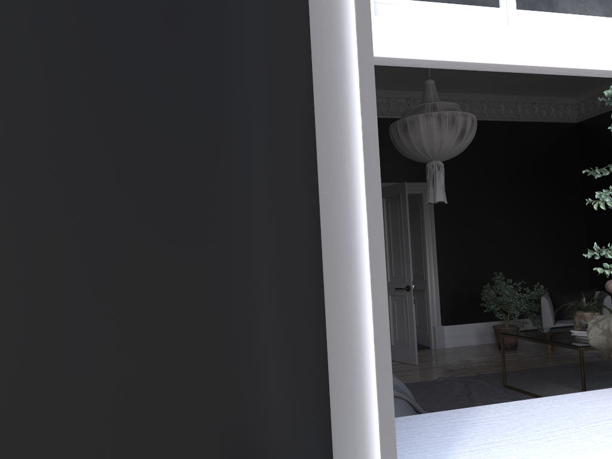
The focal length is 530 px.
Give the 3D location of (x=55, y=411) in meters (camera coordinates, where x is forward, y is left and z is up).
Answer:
(1.01, 0.48, -0.33)

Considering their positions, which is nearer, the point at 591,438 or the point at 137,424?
the point at 137,424

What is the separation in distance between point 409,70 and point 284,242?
259 inches

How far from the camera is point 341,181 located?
1.03m

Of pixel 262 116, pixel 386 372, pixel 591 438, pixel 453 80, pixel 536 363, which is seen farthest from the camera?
pixel 453 80

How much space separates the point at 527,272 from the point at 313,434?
819 centimetres

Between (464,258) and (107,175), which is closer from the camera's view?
(107,175)

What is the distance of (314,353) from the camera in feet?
3.79

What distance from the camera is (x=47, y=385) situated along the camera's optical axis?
39.9 inches

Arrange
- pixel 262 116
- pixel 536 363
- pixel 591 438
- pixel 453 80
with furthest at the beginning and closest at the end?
pixel 453 80
pixel 536 363
pixel 591 438
pixel 262 116

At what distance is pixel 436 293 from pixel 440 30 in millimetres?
7073

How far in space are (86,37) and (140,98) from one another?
0.16 meters

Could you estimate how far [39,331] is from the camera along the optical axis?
1014mm

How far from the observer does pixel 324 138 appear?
1.12 m

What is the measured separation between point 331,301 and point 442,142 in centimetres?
375

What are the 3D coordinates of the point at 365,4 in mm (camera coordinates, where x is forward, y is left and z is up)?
(884, -99, 393)

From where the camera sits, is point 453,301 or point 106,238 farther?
point 453,301

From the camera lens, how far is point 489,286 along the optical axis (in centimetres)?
833

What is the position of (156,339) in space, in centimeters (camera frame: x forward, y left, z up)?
(107, 30, -20)

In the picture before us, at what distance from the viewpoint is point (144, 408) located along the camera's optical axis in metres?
1.06

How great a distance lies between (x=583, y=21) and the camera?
144 centimetres

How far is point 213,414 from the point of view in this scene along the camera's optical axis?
1.09m

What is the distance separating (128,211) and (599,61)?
4.14 feet
